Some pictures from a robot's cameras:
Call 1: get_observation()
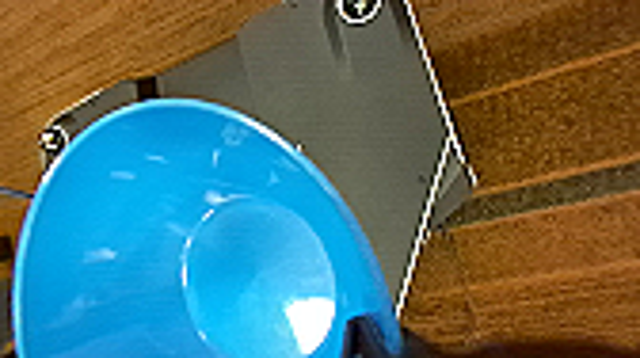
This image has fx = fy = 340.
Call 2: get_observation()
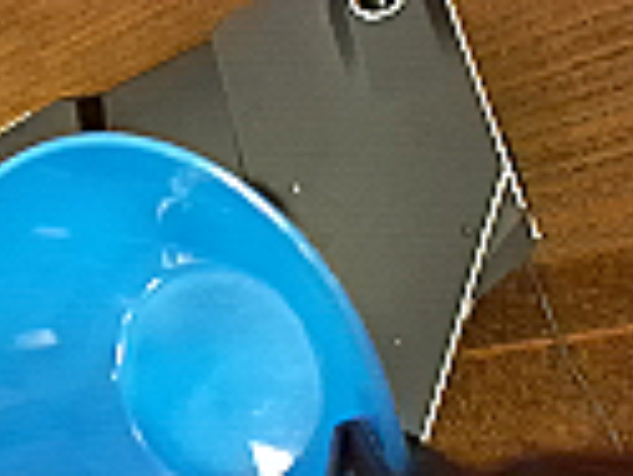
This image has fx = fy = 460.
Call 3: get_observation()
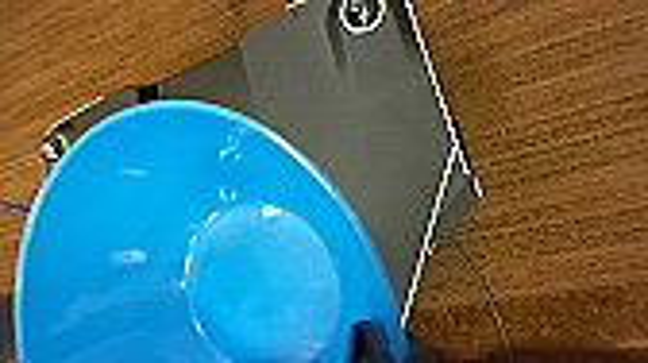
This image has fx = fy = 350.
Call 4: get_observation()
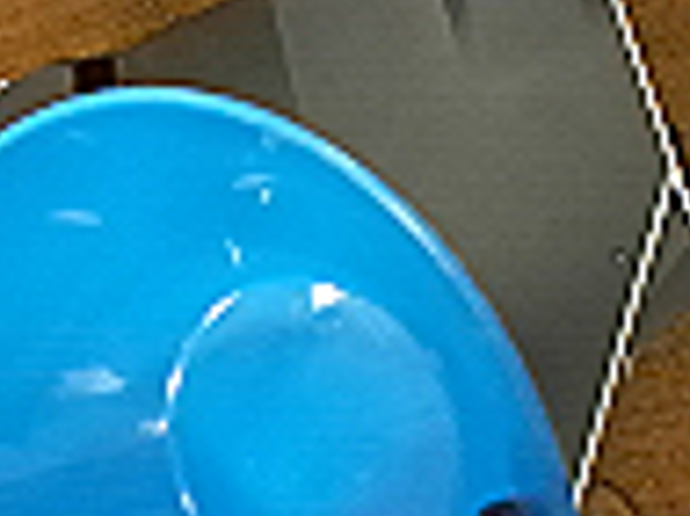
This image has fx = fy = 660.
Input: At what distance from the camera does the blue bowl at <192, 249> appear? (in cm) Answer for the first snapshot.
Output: Around 19.3cm.
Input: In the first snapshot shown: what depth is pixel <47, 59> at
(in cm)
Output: It's roughly 95.0cm from the lens.
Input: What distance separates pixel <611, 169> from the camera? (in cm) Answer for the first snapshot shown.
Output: It's roughly 58.3cm from the lens.
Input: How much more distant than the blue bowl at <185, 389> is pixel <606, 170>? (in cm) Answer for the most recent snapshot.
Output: by 17.3cm
